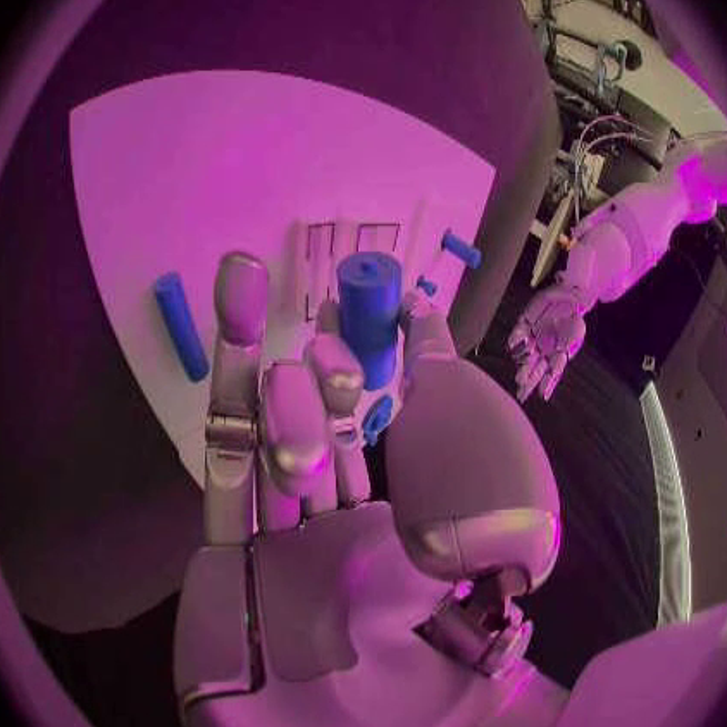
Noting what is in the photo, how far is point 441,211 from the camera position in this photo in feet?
0.71

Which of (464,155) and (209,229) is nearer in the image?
(209,229)

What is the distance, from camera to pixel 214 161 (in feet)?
0.27

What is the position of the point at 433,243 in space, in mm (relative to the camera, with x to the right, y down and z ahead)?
(75, -104, 231)

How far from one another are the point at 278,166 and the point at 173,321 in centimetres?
8.5

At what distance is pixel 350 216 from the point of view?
155 mm

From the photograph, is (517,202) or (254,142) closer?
(254,142)

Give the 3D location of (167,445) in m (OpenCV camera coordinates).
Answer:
(-0.148, 0.048, 0.135)

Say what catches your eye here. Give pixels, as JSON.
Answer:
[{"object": "blue cylinder", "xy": [371, 312]}]

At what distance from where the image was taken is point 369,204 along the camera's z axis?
0.16 m

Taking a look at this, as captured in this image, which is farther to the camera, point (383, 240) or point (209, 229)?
point (383, 240)

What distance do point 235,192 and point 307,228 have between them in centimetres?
5.1

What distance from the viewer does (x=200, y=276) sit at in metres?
0.11

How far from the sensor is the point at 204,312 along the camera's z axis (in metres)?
0.12

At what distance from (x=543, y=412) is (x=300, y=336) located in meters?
1.40

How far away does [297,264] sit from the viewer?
14.9 cm

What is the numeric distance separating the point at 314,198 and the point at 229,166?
55 mm

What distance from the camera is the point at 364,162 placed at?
0.14m
